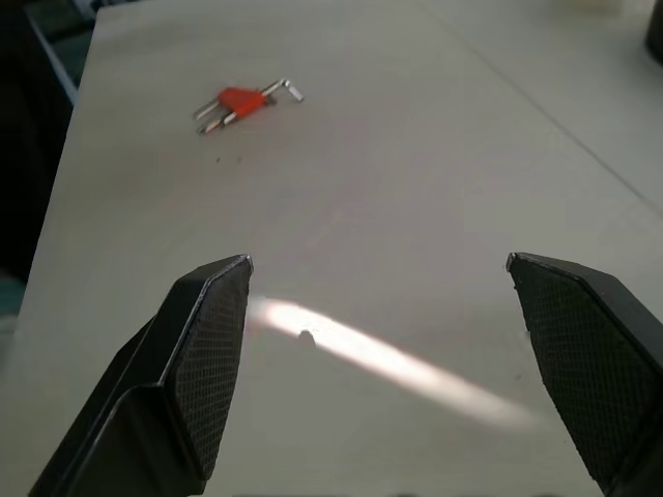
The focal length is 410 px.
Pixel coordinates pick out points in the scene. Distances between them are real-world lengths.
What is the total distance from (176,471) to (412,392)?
0.459ft

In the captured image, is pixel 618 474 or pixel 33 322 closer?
pixel 618 474

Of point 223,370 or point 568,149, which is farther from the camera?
point 568,149

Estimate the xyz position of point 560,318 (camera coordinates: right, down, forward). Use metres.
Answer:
(0.045, 0.014, 0.079)

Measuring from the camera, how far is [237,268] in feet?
0.294

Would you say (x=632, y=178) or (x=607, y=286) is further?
(x=632, y=178)

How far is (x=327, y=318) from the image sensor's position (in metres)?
0.222

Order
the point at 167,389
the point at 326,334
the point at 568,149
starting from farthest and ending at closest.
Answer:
the point at 568,149 → the point at 326,334 → the point at 167,389

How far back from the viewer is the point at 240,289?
93 mm

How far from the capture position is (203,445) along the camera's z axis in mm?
67

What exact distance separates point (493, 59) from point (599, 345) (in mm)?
390

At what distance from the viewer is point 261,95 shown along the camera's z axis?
367 mm

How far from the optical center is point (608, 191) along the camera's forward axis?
0.260 meters

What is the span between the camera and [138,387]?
5.6 centimetres

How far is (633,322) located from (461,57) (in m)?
0.393

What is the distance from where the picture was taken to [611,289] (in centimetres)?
7.2

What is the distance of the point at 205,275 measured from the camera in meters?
0.080

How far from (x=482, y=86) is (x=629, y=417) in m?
0.351

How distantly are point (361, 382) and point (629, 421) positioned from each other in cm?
14.1

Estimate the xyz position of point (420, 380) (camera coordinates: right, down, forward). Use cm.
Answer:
(4.3, 6.2, 19.0)

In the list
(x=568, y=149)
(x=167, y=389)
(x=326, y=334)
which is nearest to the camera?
(x=167, y=389)

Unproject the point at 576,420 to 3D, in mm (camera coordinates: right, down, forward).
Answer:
(45, 32, 74)
